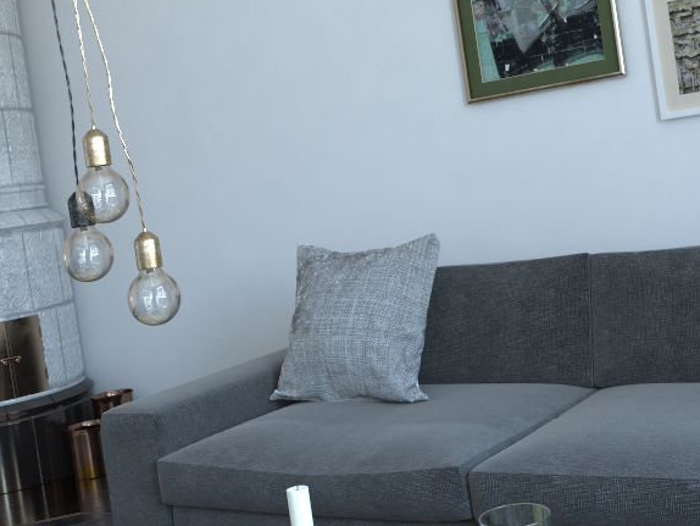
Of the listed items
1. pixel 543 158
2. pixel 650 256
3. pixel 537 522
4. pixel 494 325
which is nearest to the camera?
pixel 537 522

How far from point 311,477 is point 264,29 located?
1.96 meters

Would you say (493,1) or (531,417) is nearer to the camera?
(531,417)

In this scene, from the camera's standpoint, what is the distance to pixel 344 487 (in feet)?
8.42

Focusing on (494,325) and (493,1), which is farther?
(493,1)

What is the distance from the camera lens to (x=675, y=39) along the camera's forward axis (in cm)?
312

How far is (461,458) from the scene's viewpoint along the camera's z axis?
2428 millimetres

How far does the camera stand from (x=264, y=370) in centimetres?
334

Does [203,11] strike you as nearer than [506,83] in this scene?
No

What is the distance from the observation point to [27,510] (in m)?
4.03

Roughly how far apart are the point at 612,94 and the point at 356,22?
992mm

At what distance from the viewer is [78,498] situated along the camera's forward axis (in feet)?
13.4

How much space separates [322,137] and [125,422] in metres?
1.37

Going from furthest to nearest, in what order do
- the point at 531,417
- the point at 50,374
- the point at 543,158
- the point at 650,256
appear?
the point at 50,374, the point at 543,158, the point at 650,256, the point at 531,417

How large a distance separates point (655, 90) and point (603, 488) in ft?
4.77

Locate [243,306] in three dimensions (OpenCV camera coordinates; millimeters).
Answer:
(-415, 169, 4261)

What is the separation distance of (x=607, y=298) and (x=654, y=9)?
897 millimetres

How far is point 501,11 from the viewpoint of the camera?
3.43 metres

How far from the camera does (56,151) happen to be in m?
4.76

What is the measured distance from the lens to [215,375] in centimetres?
334

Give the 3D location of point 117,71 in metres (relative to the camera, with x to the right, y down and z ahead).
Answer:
(-0.96, -0.80, 4.47)

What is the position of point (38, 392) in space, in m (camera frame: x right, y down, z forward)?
(-1.24, 0.51, 4.43)

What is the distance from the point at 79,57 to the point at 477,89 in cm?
193
